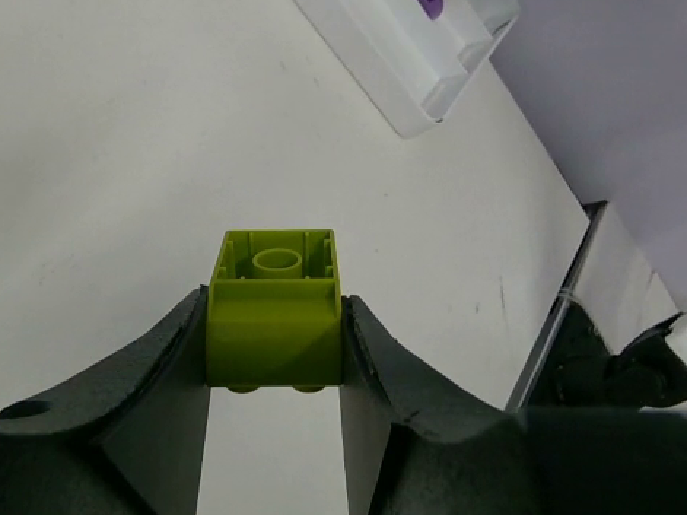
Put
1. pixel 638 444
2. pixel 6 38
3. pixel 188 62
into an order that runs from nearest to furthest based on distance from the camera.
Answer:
pixel 638 444, pixel 6 38, pixel 188 62

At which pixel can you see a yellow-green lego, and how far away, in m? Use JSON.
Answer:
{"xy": [276, 311], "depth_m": 0.130}

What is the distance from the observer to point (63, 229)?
35.1cm

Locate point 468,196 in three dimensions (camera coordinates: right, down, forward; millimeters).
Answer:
(133, -66, 623)

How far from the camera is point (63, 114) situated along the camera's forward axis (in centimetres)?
36.3

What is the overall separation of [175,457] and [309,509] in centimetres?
36.6

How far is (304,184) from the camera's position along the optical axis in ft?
1.582

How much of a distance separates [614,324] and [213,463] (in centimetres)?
56.6

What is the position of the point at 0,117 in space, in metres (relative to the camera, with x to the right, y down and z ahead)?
(-0.215, -0.088, 0.337)

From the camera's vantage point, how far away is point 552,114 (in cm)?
76.5

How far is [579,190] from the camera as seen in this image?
821 millimetres

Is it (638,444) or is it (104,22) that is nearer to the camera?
(638,444)

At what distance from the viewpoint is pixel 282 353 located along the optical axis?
0.129 metres

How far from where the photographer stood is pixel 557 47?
2.301 ft

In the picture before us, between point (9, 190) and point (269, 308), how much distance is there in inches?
11.12

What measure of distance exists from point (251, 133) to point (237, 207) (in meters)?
0.067

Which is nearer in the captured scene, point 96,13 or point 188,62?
point 96,13

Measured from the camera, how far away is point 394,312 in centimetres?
52.1
